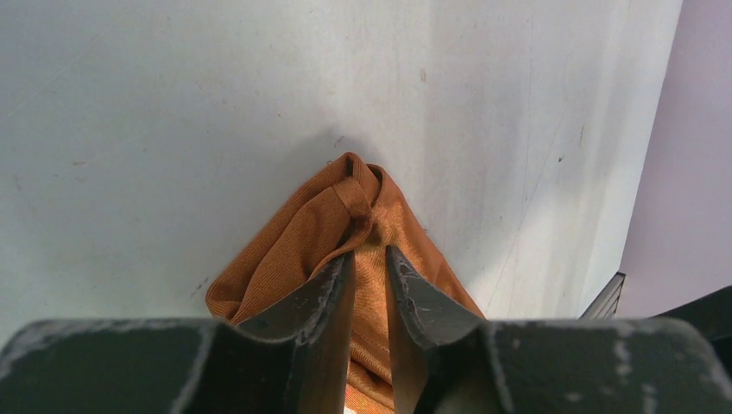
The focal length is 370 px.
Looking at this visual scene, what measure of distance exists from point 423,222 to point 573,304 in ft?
1.23

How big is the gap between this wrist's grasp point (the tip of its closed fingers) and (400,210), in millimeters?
23

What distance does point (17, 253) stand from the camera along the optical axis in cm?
8.5

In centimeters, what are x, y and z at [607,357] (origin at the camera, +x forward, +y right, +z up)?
(3.2, 2.1, -1.3)

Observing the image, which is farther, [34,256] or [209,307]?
[209,307]

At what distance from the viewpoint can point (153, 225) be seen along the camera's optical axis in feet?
0.34

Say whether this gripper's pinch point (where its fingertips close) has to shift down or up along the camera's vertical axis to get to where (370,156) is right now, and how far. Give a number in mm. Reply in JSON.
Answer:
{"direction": "up", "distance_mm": 40}

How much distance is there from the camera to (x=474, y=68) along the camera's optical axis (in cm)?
19.4

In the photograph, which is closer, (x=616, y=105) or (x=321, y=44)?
(x=321, y=44)

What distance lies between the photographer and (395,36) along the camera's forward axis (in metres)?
0.15

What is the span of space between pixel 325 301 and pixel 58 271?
6.7 centimetres

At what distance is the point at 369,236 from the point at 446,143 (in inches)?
3.01

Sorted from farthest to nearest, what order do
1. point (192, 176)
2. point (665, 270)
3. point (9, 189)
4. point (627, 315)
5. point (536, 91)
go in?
point (627, 315)
point (665, 270)
point (536, 91)
point (192, 176)
point (9, 189)

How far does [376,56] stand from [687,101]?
625mm

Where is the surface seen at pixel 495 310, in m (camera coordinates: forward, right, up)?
(0.292, 0.100, -0.080)

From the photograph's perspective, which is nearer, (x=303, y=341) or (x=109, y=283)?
(x=303, y=341)

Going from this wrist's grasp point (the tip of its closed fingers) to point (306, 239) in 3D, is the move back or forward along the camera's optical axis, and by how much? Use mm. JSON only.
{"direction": "back", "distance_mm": 20}

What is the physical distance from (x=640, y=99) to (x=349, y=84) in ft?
1.56

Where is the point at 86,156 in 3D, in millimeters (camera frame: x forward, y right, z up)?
(90, -69, 13)

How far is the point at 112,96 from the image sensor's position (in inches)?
3.56

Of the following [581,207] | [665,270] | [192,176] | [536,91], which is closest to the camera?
[192,176]

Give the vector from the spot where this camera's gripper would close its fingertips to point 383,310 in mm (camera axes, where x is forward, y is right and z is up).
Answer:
(9, 8, -26)

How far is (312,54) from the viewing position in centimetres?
12.6

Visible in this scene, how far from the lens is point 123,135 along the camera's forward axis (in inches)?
3.69

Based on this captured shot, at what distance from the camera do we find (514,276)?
0.996ft

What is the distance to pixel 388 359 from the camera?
0.16 m

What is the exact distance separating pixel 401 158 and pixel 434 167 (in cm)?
2.7
